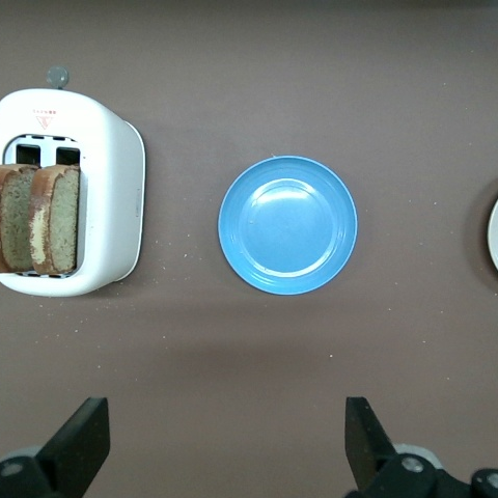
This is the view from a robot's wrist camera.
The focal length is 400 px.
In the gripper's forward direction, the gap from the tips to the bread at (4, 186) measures 8 inches.
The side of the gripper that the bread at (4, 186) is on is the left.
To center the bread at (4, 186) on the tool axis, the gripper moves 8 inches to the left and 4 inches up.
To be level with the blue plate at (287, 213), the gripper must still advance 17 inches.
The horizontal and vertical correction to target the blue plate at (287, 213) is 2 inches to the right and 3 inches up.
